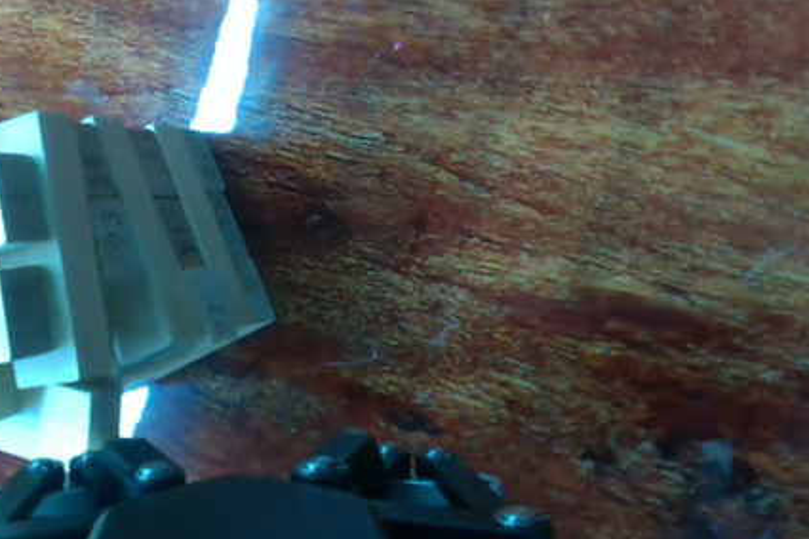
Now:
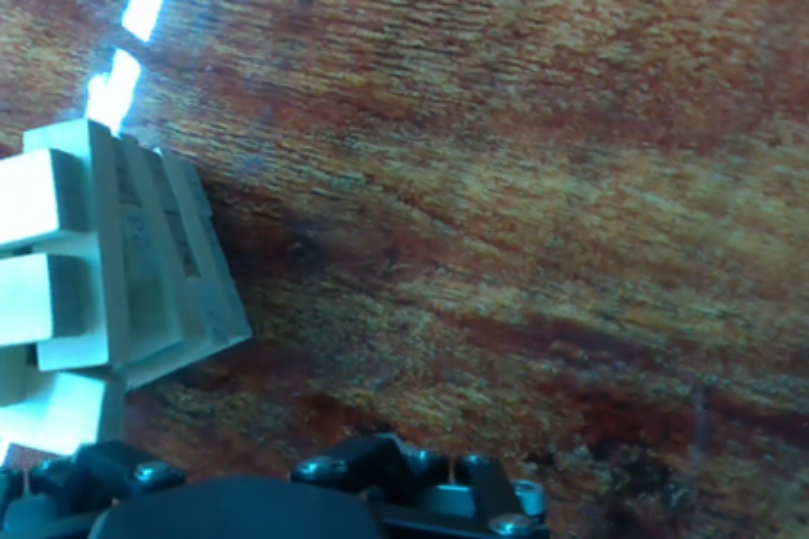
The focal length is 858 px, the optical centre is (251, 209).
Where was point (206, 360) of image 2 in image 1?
[227, 348]
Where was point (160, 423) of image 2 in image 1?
[192, 411]
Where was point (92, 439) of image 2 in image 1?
[85, 447]
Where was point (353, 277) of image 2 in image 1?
[377, 251]
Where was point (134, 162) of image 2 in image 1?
[112, 148]
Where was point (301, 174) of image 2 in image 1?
[315, 136]
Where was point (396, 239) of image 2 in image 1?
[422, 205]
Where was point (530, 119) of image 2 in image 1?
[571, 52]
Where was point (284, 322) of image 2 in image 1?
[308, 303]
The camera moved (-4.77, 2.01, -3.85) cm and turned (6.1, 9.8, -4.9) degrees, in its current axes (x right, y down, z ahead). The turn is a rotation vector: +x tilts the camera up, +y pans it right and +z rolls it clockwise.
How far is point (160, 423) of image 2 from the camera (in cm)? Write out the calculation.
In image 1: (192, 411)
Lens distortion: small
Corrected for the turn = (192, 411) rotated by (-6.1, -9.8, 4.9) degrees = (15, 505)
Shift in x = 15 - 160 = -145 px
Pixels from centre = 15 - 251 = -236 px
Depth = (focal length * move right - pixels from centre * move ahead) / shift = (858 * (-4.77) - (-236) * (-3.85)) / (-145) = (-4092.66 - 908.6) / (-145) = -5001.26 / (-145) = 34.5 cm
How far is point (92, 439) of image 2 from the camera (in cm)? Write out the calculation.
In image 1: (85, 447)
Lens distortion: small
Corrected for the turn = (85, 447) rotated by (-6.1, -9.8, 4.9) degrees = (-110, 541)
Shift in x = -110 - 92 = -202 px
Pixels from centre = -110 - 251 = -361 px
Depth = (focal length * move right - pixels from centre * move ahead) / shift = (858 * (-4.77) - (-361) * (-3.85)) / (-202) = (-4092.66 - 1389.85) / (-202) = -5482.51 / (-202) = 27.1 cm
